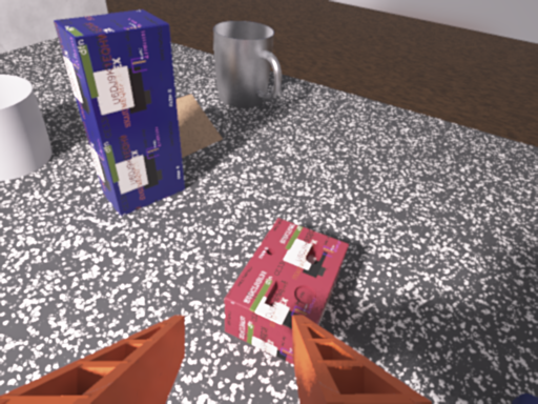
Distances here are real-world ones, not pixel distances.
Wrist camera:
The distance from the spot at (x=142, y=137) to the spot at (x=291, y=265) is 17.3 centimetres.
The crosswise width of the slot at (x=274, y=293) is 0.7 centimetres.
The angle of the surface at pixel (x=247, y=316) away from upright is 0°.
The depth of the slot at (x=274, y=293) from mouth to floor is 0.7 centimetres.
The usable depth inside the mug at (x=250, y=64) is 9.3 centimetres.
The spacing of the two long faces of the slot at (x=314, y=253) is 1.1 centimetres.
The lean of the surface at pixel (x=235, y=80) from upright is 4°.
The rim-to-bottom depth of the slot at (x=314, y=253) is 1.3 centimetres.
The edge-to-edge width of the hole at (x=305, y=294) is 1.6 centimetres.
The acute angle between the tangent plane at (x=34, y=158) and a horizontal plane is 85°.
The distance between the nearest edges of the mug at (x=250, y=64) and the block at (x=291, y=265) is 24.6 centimetres.
